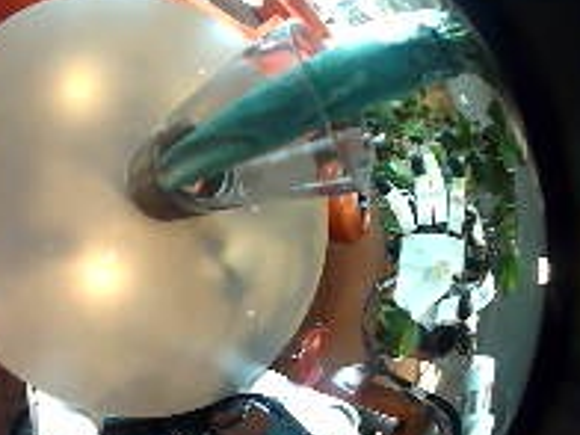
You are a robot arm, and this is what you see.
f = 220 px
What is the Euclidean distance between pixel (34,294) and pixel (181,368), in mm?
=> Just about 261 mm.
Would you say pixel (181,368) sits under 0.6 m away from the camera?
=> yes
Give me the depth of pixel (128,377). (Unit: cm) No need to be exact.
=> It's roughly 20 cm from the lens.
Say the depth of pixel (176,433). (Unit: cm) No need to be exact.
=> Roughly 29 cm from the viewpoint.
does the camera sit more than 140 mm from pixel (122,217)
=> yes
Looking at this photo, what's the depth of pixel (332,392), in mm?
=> It's about 1346 mm away.
